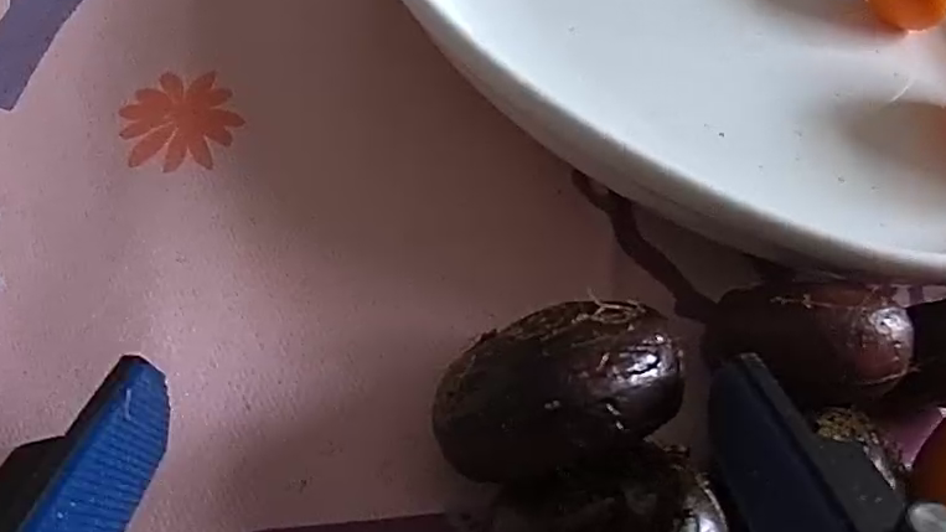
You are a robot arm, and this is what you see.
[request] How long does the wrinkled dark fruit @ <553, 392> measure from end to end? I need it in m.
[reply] I make the wrinkled dark fruit @ <553, 392> about 0.041 m.
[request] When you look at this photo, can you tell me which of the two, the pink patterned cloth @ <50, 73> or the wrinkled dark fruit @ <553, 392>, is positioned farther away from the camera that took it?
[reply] The pink patterned cloth is further away.
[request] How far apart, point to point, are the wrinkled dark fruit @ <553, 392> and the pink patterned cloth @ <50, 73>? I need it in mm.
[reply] Roughly 158 mm.
